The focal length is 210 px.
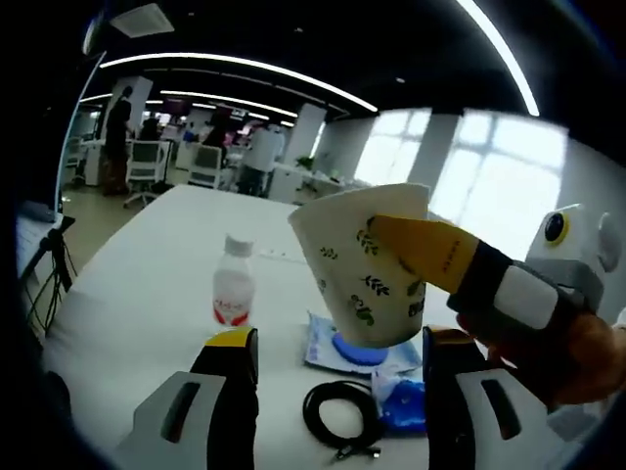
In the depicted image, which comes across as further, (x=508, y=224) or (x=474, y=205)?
(x=474, y=205)

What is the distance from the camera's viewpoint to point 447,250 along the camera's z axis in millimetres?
69

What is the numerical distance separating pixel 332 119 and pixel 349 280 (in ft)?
22.115

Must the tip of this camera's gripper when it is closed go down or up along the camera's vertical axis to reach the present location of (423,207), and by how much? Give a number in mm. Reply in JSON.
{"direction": "up", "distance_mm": 67}

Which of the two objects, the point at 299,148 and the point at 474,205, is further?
the point at 299,148

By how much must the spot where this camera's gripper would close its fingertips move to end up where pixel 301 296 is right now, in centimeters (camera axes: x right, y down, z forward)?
(-6.5, 6.8, 30.8)

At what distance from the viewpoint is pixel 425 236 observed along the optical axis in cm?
7.4

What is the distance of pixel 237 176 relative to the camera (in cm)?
267.2

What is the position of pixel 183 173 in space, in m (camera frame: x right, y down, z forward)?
(-3.195, -1.429, 3.398)

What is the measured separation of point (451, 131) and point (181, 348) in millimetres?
3571

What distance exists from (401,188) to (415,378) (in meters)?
0.360

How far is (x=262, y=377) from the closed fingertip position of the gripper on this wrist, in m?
0.194

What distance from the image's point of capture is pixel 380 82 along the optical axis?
3066mm

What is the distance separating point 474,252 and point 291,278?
1.482 feet

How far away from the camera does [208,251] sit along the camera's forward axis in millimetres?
447

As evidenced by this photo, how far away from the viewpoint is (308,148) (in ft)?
17.530

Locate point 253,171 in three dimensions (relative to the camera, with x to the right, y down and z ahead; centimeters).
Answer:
(-108.2, -93.9, 256.7)

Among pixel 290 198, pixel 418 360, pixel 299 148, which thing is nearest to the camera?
pixel 418 360

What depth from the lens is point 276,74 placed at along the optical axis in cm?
351.2

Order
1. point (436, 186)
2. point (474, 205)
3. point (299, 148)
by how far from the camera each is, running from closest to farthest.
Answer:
point (474, 205) < point (436, 186) < point (299, 148)

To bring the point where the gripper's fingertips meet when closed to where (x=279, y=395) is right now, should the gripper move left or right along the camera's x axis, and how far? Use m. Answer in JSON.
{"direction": "left", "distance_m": 0.068}

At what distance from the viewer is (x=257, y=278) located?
1.422 feet

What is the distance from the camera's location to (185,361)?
0.190 m

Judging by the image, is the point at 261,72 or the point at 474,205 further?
the point at 261,72

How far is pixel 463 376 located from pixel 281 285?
42.4cm

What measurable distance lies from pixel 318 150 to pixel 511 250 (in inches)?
217.63

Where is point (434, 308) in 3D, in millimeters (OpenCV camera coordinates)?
(309, 207, 556)
